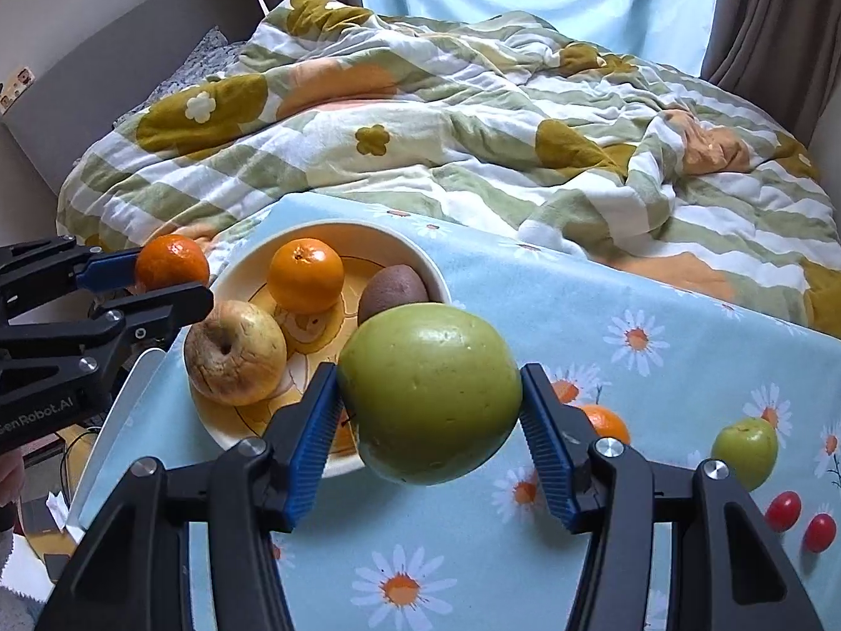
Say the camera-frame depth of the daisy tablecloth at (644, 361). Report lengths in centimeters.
24.9 centimeters
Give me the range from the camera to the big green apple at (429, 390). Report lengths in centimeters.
9.1 centimeters
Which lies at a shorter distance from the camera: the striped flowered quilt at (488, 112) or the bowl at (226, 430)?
The bowl
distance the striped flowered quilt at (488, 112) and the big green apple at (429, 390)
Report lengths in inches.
27.2 inches
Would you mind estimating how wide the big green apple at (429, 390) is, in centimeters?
4.7 centimeters
